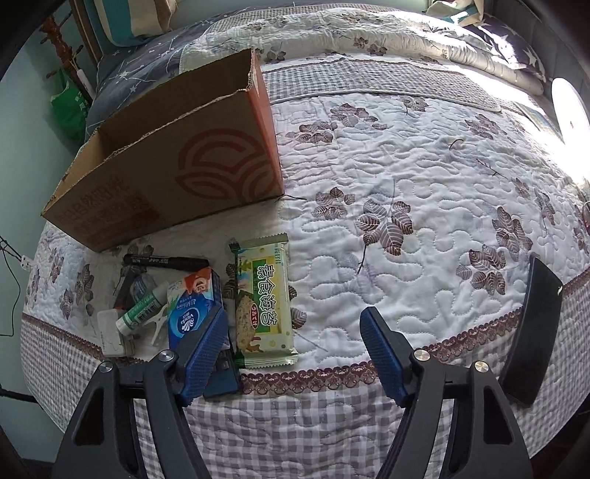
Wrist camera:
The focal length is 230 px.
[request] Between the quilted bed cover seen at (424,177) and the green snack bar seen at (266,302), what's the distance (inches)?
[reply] The quilted bed cover and the green snack bar sit about 8.7 inches from each other.
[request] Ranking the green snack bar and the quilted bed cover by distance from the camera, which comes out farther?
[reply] Between the green snack bar and the quilted bed cover, the one lying at greater depth is the quilted bed cover.
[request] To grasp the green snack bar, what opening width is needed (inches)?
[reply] A grasp on the green snack bar requires a jaw opening of about 1.8 inches.
